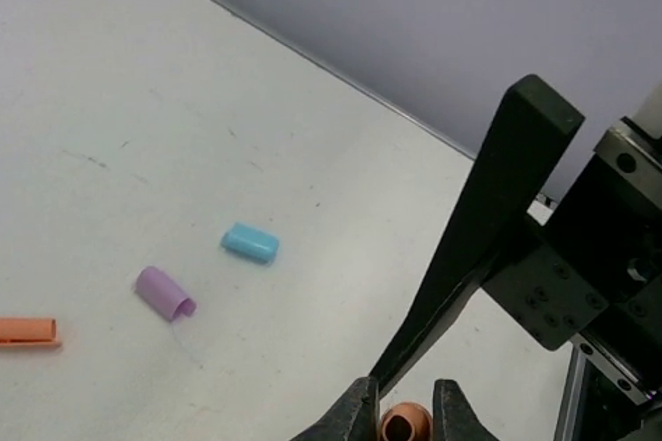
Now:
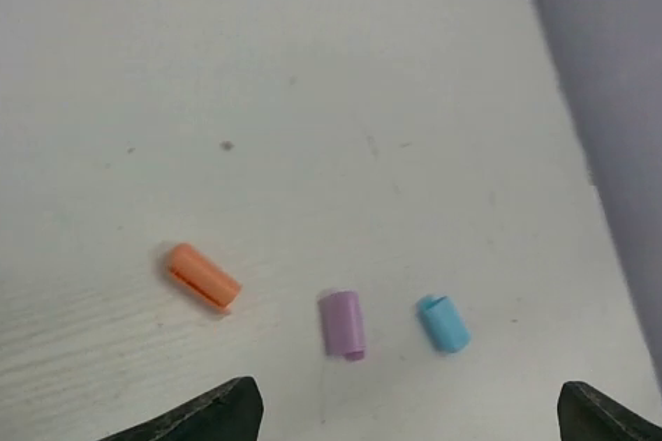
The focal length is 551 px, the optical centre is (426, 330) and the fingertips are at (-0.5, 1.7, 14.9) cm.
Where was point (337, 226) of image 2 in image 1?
[110, 233]
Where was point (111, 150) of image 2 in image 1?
out of view
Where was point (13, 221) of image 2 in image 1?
out of view
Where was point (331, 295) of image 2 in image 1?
[138, 281]
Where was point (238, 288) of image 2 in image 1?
[52, 321]
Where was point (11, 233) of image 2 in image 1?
out of view
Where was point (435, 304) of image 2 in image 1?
[230, 233]
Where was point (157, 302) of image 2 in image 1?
[2, 370]
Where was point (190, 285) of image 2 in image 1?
[15, 342]
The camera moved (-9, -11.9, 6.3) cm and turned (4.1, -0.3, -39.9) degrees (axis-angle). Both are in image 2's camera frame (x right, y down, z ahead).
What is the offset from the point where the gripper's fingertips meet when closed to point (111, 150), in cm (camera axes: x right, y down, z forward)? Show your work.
Match in image 1: out of view, so can't triangulate
Estimated depth ≈ 29.3 cm
Right of the camera ≈ -17.0 cm
Down from the camera ≈ -9.7 cm
Offset = (right, down, depth) - fingertips = (-17.0, -9.7, 29.3) - (-0.5, 1.7, 14.9) = (-16.5, -11.4, 14.4) cm
If I closed now, would that point be between the fingertips? no
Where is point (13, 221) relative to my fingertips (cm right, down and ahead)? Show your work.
Match in image 1: out of view, so can't triangulate
Estimated depth ≈ 26.1 cm
Right of the camera ≈ -19.9 cm
Down from the camera ≈ -5.3 cm
Offset = (right, down, depth) - fingertips = (-19.9, -5.3, 26.1) - (-0.5, 1.7, 14.9) = (-19.4, -7.0, 11.2) cm
If I closed now, would that point be between the fingertips? no
